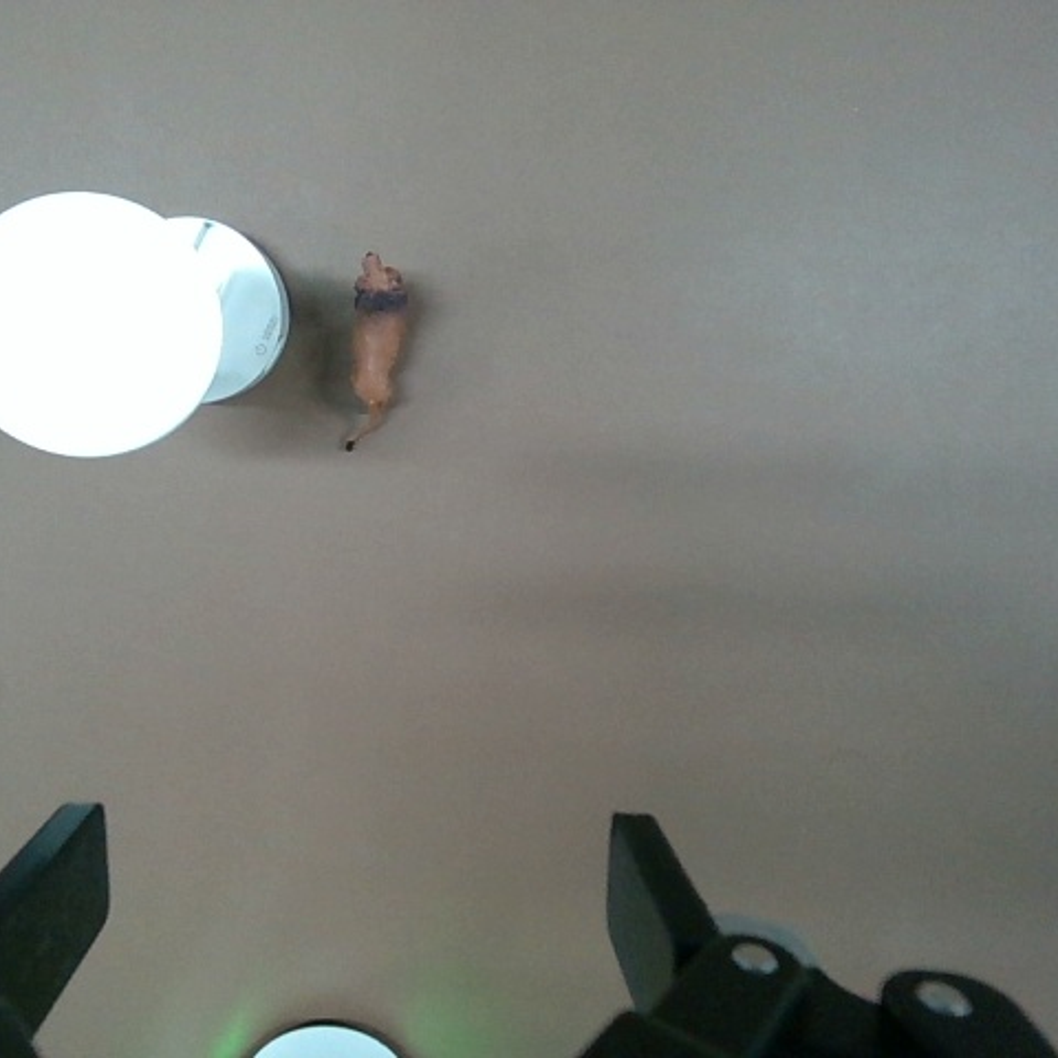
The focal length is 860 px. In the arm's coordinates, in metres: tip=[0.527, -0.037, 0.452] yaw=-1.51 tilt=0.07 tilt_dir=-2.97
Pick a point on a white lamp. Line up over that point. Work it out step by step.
White lamp: at (82, 325)
Spot straight below the gripper: (393, 525)
Error right in the picture ≈ -0.128 m
Error up in the picture ≈ 0.123 m
Picture right, in the arm's axes = (cos(yaw), sin(yaw)) = (cos(-1.51), sin(-1.51)) = (0.061, -0.998)
Picture up, in the arm's axes = (-sin(yaw), cos(yaw)) = (0.998, 0.061)
Move = error right × picture right + error up × picture up = -0.128 × (0.061, -0.998) + 0.123 × (0.998, 0.061) = (0.115, 0.135) m
Target = tip + move = (0.527, -0.037) + (0.115, 0.135) = (0.642, 0.098) m
Length of the move = √(0.115² + 0.135²) = 0.177 m
Lined up before moving (within 0.02 m)? 0.177 ≥ 0.02, so no
